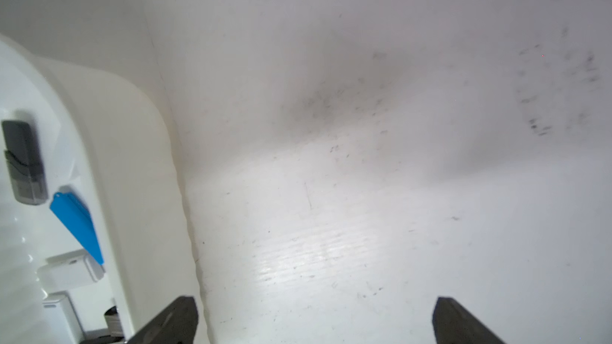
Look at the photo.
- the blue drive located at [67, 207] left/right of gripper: left
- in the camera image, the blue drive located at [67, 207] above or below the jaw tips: above
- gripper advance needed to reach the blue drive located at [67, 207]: 75 mm
